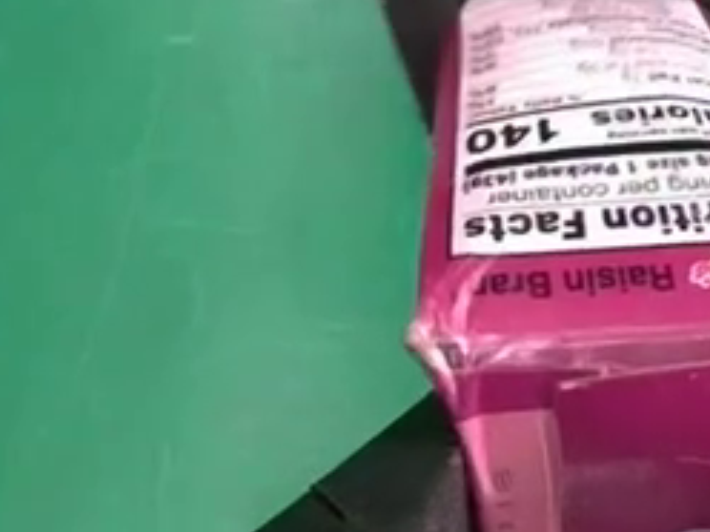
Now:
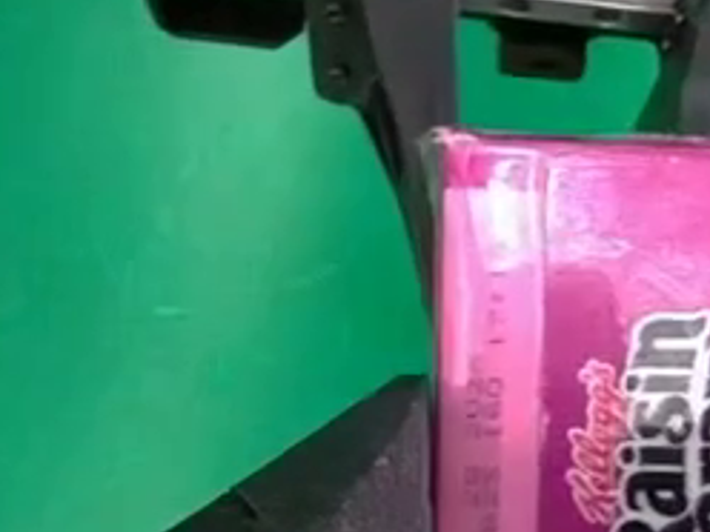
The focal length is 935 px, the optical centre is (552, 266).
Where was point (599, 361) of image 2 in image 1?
moved
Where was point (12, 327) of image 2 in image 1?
[18, 84]
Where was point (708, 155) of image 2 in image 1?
moved
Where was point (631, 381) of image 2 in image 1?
moved
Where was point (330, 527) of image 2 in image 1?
on the gripper
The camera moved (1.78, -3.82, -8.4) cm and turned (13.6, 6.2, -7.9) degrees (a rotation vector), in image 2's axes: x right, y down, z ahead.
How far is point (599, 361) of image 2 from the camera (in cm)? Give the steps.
Same point in image 1: it moved, so can't triangulate
Estimated depth ≈ 10.6 cm
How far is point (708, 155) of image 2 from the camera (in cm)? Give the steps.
Same point in image 1: it moved, so can't triangulate
Estimated depth ≈ 11.0 cm
